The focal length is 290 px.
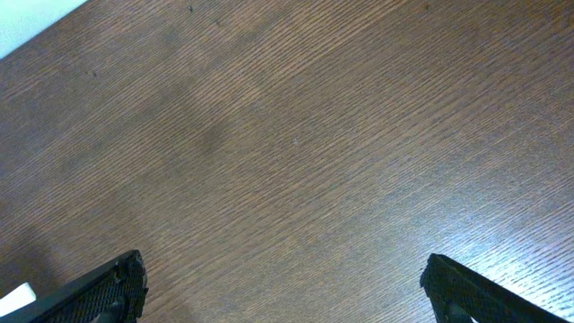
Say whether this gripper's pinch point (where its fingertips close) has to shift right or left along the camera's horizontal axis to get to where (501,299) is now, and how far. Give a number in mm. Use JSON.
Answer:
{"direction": "right", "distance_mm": 49}

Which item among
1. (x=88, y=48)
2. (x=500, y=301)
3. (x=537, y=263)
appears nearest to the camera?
(x=500, y=301)

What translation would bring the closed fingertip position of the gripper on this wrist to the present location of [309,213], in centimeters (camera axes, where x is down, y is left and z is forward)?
(0.6, -2.0, 12.8)

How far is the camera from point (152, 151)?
23.4 centimetres

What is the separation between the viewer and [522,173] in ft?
0.697

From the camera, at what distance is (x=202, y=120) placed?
231 mm

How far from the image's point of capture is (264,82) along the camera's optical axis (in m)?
0.229

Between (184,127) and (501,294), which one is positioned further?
(184,127)

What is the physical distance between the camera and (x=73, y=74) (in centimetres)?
24.1

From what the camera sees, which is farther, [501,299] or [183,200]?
[183,200]

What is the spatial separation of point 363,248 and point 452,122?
0.116 m

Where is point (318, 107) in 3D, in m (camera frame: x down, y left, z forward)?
(-0.041, -0.027, 0.225)

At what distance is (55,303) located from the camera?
0.198 feet

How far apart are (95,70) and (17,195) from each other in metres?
0.123

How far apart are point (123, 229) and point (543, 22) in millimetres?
359

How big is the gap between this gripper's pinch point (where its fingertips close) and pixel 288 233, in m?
0.131

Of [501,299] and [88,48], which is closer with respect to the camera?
[501,299]

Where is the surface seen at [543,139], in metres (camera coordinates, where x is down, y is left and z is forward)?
(-0.015, -0.191, 0.212)

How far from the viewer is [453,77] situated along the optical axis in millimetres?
218

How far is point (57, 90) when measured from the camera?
24.1 cm

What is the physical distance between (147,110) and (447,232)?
0.824 ft

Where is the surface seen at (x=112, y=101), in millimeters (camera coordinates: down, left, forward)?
(-48, 141, 237)

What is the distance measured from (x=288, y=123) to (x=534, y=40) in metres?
0.193

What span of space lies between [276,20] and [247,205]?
148mm

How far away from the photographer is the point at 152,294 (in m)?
0.229

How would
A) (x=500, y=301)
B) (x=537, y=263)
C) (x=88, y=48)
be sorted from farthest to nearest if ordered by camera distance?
(x=88, y=48) > (x=537, y=263) > (x=500, y=301)

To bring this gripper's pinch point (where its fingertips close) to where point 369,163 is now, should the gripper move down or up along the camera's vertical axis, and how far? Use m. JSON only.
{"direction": "up", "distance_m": 0.032}
